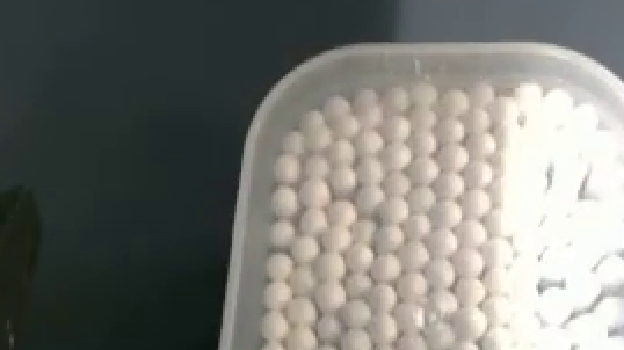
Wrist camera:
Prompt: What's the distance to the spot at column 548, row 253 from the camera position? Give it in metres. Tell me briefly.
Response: The spot at column 548, row 253 appears at a camera distance of 0.105 m.

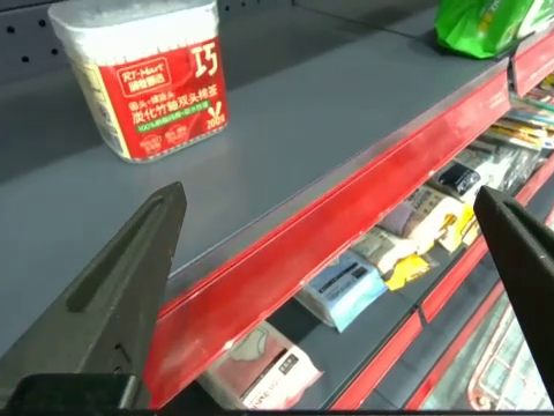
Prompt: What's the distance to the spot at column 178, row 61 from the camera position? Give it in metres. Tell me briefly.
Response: The spot at column 178, row 61 appears at a camera distance of 0.236 m.

